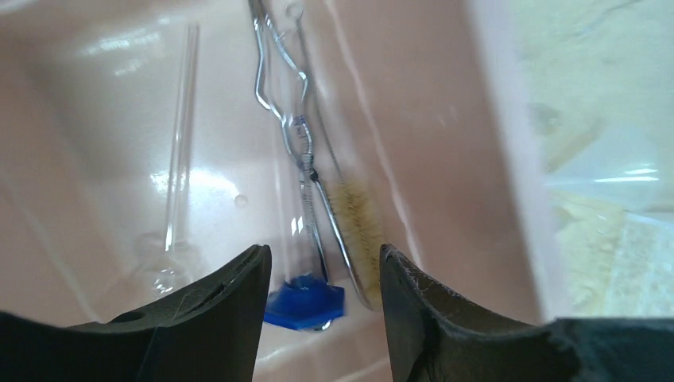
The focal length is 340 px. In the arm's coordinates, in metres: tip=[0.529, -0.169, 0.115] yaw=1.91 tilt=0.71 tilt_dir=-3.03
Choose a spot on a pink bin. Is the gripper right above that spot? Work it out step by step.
Pink bin: at (446, 120)
Where the gripper would land: (305, 213)
Offset right in the image ~ 0.100 m
Offset up in the image ~ 0.063 m
Image right, in the arm's axes = (cos(yaw), sin(yaw)) = (cos(1.91), sin(1.91)) = (-0.333, 0.943)
Image up, in the arm's axes = (-sin(yaw), cos(yaw)) = (-0.943, -0.333)
Move = offset right * image right + offset up * image up = 0.100 * (-0.333, 0.943) + 0.063 * (-0.943, -0.333) = (-0.093, 0.073) m
New position = tip + move = (0.529, -0.169) + (-0.093, 0.073) = (0.436, -0.096) m
Length of the move = sqrt((-0.093)**2 + 0.073**2) = 0.118 m
Lined up (within 0.02 m)? 0.118 >= 0.02, so no
